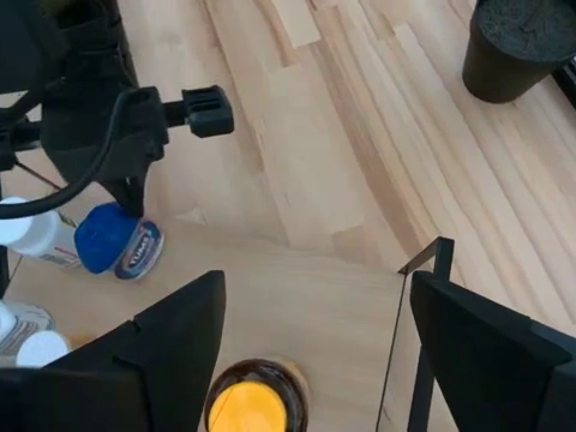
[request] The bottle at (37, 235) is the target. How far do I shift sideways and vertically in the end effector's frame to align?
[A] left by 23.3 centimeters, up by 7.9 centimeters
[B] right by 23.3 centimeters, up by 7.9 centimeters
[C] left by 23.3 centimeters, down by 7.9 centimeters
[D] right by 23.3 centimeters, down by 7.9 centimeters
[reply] C
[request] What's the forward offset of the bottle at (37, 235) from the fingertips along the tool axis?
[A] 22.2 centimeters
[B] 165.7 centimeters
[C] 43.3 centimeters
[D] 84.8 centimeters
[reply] A
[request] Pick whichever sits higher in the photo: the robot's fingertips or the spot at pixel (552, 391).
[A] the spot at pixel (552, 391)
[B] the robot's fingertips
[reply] B
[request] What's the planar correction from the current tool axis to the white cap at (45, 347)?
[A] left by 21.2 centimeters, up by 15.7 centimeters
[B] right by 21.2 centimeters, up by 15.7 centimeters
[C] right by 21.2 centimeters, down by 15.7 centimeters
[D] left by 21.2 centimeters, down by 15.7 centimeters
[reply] D
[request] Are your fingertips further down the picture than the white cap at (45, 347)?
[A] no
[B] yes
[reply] A
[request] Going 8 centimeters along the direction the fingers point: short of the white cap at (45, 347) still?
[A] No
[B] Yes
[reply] B
